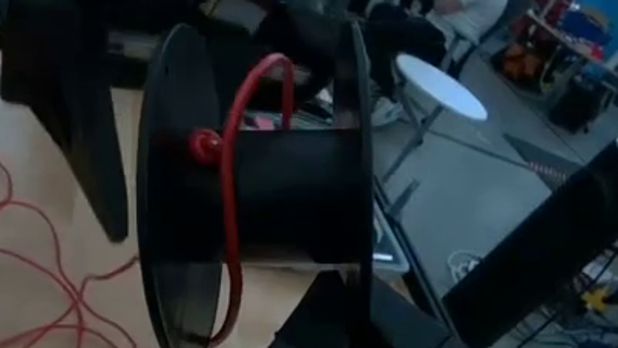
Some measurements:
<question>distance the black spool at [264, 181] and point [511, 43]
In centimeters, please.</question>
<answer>Around 549.2 centimeters.</answer>
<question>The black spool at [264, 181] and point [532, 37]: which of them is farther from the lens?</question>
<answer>Point [532, 37].</answer>
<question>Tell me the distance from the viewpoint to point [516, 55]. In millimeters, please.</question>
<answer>Around 5034 millimeters.</answer>
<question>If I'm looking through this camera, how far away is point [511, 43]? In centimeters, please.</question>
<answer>Around 504.6 centimeters.</answer>
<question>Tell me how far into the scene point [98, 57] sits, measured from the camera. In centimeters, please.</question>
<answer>Around 18.0 centimeters.</answer>
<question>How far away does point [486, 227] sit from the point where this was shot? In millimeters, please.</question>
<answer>Around 2727 millimeters.</answer>
